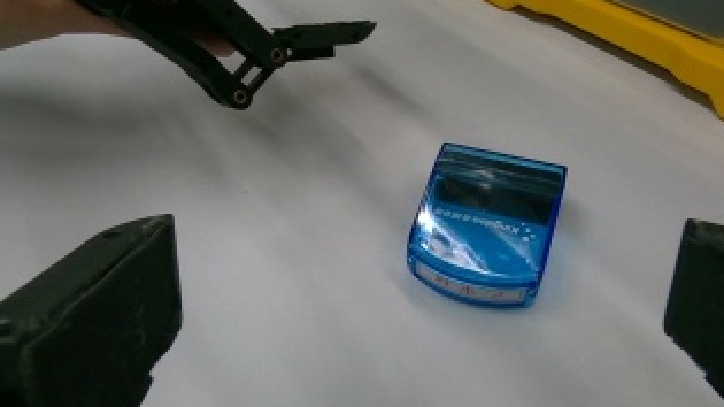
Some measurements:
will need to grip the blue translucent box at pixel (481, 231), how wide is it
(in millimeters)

46

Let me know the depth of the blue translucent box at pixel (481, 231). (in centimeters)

17.5

